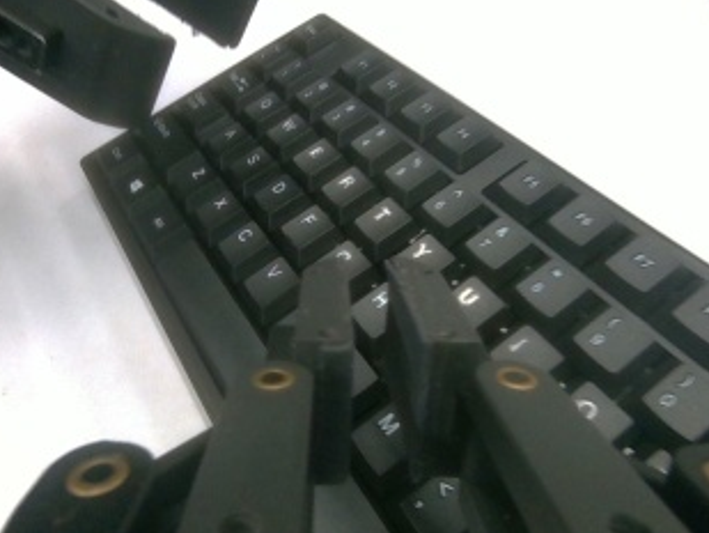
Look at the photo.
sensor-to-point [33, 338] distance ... 0.173 m
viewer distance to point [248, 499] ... 0.049 m
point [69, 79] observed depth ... 0.093 m
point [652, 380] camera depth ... 0.117 m
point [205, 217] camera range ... 0.167 m
